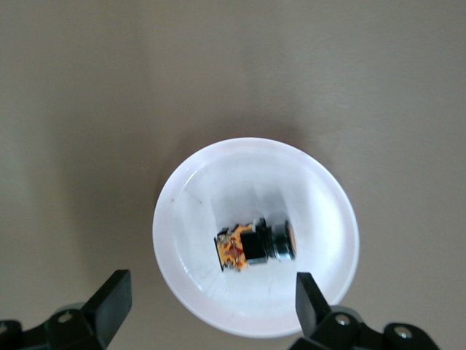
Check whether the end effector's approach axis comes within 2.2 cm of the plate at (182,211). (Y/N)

N

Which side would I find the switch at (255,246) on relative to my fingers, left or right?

Easy: right.

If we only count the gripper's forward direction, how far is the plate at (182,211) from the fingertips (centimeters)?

The plate at (182,211): 11.6 cm.

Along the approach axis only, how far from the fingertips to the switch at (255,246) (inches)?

2.8 in.

